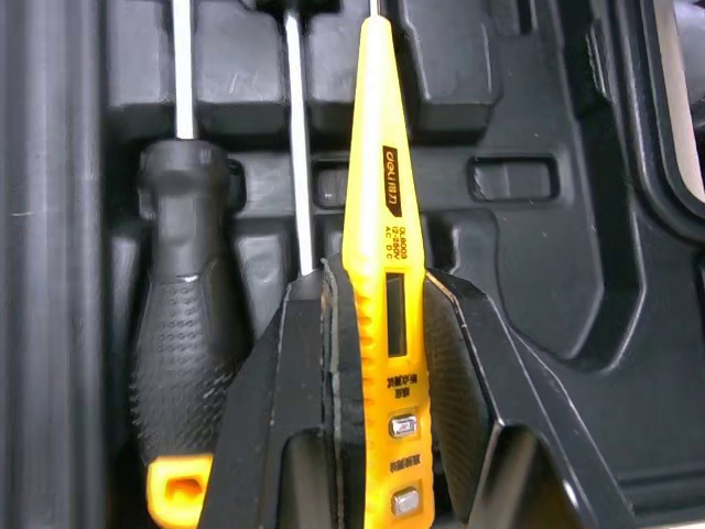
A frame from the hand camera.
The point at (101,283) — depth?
Looks like 4.0 inches.
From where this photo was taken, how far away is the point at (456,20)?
Maybe 4.8 inches.
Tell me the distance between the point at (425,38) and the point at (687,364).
I get 4.7 inches.
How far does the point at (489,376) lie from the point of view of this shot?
2.4 inches.
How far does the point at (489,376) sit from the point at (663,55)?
My estimate is 4.6 inches.
